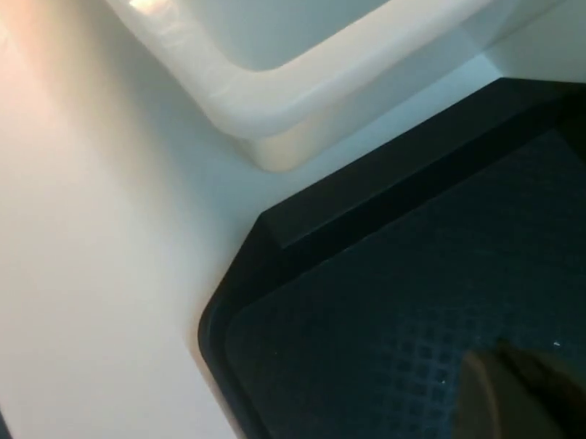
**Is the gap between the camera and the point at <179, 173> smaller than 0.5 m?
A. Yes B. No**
A

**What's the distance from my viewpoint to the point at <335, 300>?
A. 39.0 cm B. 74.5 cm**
A

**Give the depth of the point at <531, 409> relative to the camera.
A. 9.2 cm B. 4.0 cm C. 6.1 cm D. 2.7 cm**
A

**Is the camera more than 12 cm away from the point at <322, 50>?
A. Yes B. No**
A

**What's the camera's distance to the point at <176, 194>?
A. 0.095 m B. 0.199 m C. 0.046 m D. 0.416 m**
D

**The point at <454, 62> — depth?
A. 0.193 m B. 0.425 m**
B

